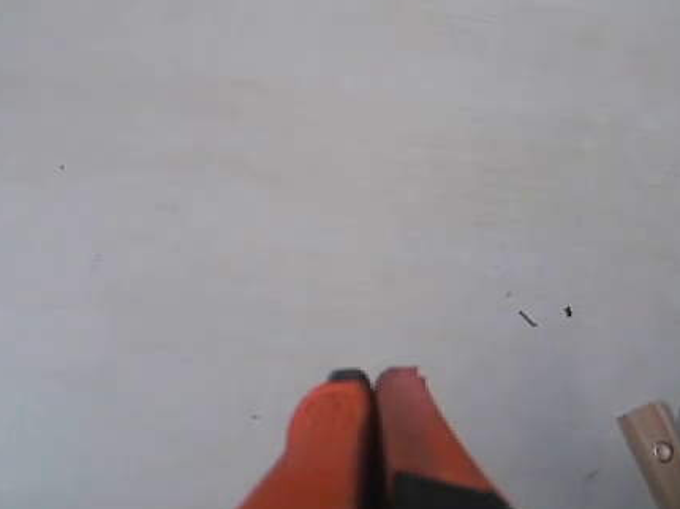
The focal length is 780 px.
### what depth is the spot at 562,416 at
approximately 0.300 m

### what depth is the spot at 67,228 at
approximately 0.301 m

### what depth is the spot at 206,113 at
approximately 0.319 m

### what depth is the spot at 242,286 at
approximately 0.301 m

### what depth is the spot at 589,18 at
approximately 0.351 m

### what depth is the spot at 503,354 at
approximately 0.304 m

